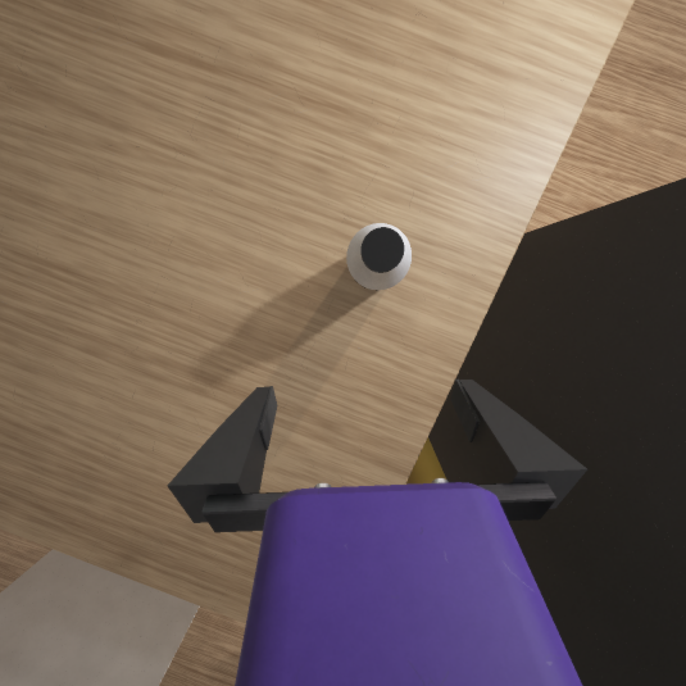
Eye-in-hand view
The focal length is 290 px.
The range from the camera to the spot at (186, 357) is 392 millimeters.
In the real scene, the bottle at (378, 257) and the spot at (186, 357) are separated by 317 millimeters, point to point.
Of the two, the bottle at (378, 257) and the spot at (127, 591), the one nearest the camera is the bottle at (378, 257).
The picture puts the spot at (16, 564) at a depth of 1733 millimeters.
distance from the spot at (9, 112) to the spot at (16, 564) is roughly 2609 millimeters
From the lens, the spot at (9, 112) is about 348 millimeters away.
